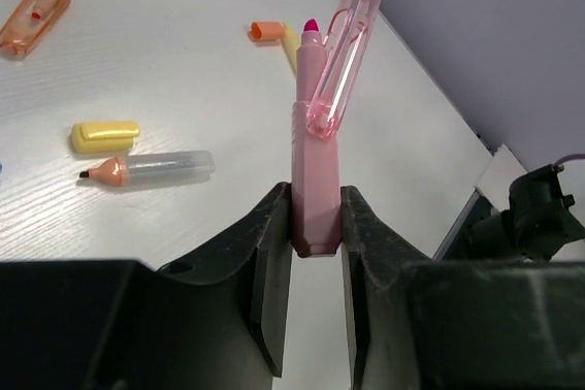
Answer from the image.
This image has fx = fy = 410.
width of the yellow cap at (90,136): 22 mm
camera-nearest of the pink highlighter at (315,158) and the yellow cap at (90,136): the pink highlighter
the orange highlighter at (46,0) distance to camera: 338 mm
